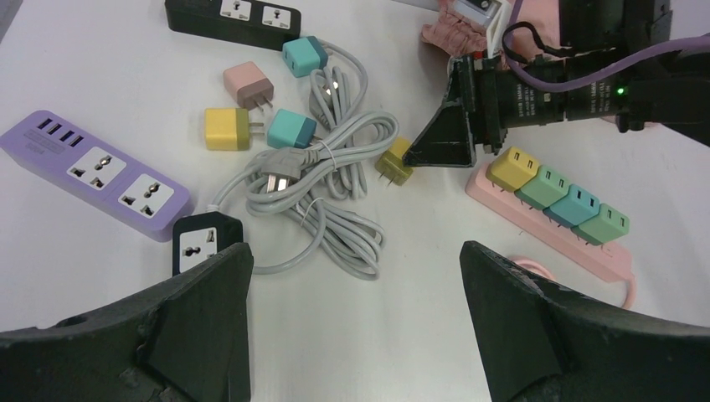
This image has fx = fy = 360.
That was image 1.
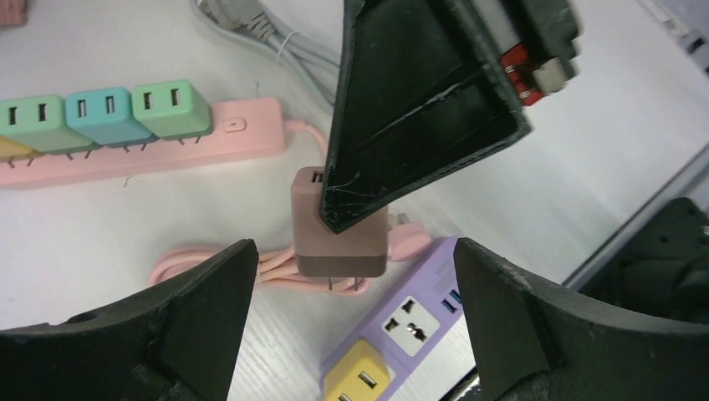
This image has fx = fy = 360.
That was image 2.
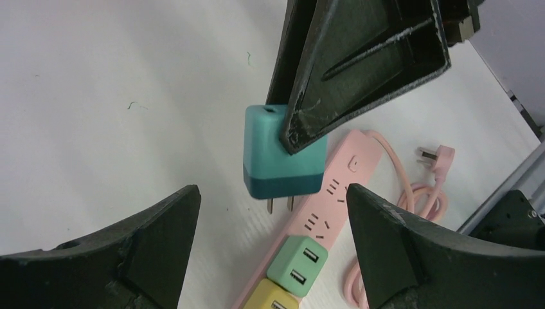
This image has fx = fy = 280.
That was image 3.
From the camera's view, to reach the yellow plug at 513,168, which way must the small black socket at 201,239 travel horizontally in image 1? right
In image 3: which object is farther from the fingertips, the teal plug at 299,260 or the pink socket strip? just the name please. the pink socket strip
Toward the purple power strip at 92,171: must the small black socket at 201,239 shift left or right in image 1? left
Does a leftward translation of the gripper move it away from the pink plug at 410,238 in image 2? yep
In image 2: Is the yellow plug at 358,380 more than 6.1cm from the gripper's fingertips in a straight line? yep
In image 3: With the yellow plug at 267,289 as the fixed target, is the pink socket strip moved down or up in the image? down
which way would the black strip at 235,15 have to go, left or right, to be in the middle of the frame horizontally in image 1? right
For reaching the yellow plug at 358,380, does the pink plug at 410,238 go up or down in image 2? down
